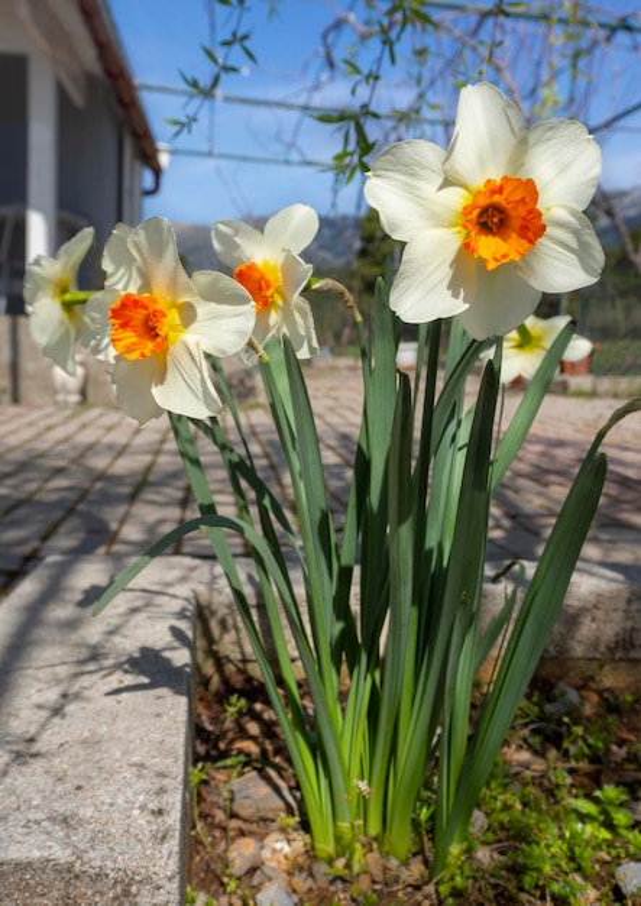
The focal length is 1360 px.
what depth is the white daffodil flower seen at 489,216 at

Roughly 447 millimetres.

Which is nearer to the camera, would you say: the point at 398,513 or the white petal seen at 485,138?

The white petal seen at 485,138.

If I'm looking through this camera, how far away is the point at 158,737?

Roughly 593 millimetres.

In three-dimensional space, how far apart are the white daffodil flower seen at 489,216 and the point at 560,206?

Roughly 27 millimetres.

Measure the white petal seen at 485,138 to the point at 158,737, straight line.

Roughly 298 millimetres.

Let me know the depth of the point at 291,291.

Roughly 518 millimetres.

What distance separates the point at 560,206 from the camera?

Roughly 456 millimetres.

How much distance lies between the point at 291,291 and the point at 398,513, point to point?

Roughly 94 millimetres.

